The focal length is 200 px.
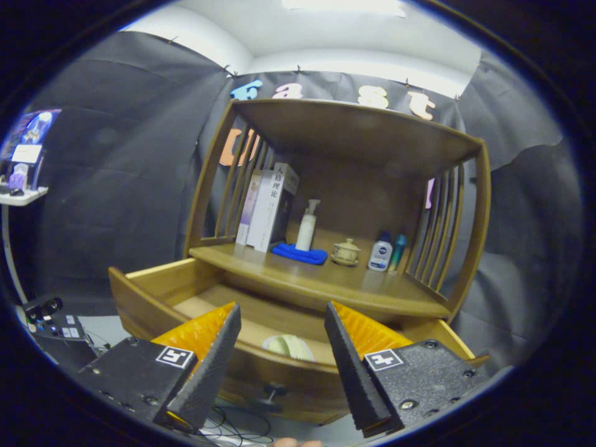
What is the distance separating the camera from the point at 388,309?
27.2cm

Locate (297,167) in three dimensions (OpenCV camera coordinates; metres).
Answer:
(0.000, -0.224, 0.679)

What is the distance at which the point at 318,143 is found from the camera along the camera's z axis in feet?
1.761

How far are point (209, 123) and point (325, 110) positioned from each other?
3.711 feet

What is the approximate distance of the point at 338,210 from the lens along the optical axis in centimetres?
64.6

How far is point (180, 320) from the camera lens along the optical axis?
0.557 ft

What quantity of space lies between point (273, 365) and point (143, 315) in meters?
0.191

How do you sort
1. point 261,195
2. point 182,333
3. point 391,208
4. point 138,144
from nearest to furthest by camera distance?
point 182,333
point 261,195
point 391,208
point 138,144

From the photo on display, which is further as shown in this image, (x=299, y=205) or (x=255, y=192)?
(x=299, y=205)

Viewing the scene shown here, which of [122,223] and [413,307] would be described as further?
[122,223]

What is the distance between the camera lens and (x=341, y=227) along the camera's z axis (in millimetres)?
642

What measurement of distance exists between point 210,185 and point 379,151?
1.450 feet

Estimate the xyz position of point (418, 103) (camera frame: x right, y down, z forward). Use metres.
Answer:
(0.750, -0.844, 0.815)

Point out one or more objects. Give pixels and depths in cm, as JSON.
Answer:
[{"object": "small lidded cup", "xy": [347, 252], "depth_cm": 55.6}, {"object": "countertop", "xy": [321, 282], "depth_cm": 36.3}, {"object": "blue cloth", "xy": [299, 253], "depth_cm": 51.5}, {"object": "white pump bottle", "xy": [308, 226], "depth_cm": 61.4}, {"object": "top board", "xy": [358, 126], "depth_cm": 38.7}]

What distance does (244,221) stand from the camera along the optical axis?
54.6 cm

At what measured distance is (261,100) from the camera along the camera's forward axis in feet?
1.144

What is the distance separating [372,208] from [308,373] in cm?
58.0

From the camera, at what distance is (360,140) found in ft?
1.479
